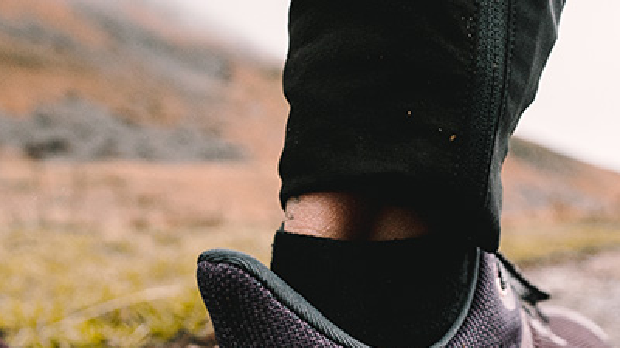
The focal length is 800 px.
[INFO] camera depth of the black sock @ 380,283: 0.31 m
